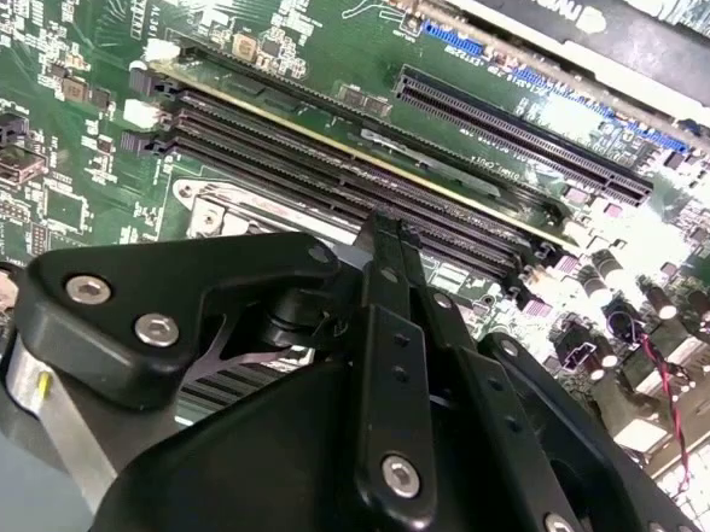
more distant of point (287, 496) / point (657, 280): Point (657, 280).
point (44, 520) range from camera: 182 millimetres.
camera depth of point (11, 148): 175 millimetres.
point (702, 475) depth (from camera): 170 millimetres.
